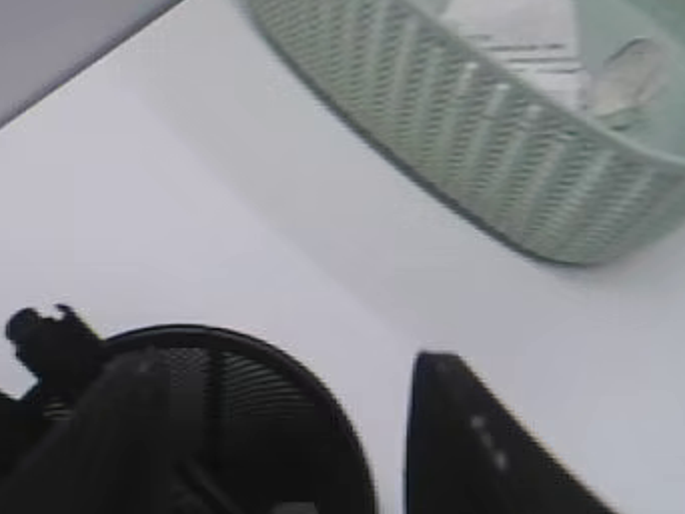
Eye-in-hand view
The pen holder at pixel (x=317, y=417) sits 21.3 centimeters from the camera.
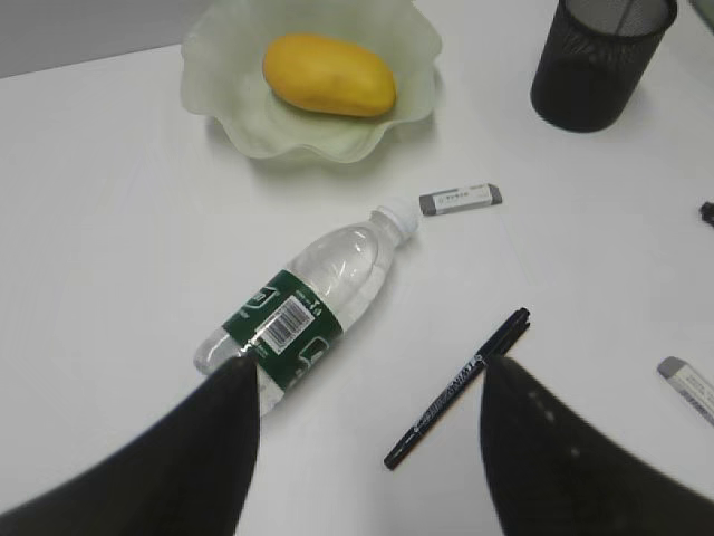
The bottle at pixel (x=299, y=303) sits 33.1 centimeters from the camera.
